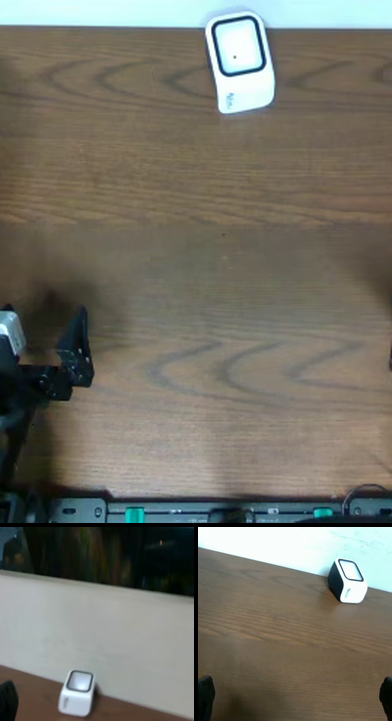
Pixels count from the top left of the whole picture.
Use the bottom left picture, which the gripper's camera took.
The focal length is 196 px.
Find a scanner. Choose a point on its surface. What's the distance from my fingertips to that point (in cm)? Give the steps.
Where the fingertips would meet: pixel (111, 693), depth ~ 9.5 cm
Scanner: pixel (76, 694), depth ~ 53.0 cm
Forward = object depth - fingertip depth = 53.0 - 9.5 = 43.5 cm
Right of the fingertips ~ -9.4 cm
Down from the fingertips ~ 16.1 cm
Total distance = sqrt(forward**2 + right**2 + down**2) = sqrt(43.5**2 + (-9.4)**2 + 16.1**2) = 47.3 cm
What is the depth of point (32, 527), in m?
0.743
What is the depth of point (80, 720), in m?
0.522
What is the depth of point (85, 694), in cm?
53.2
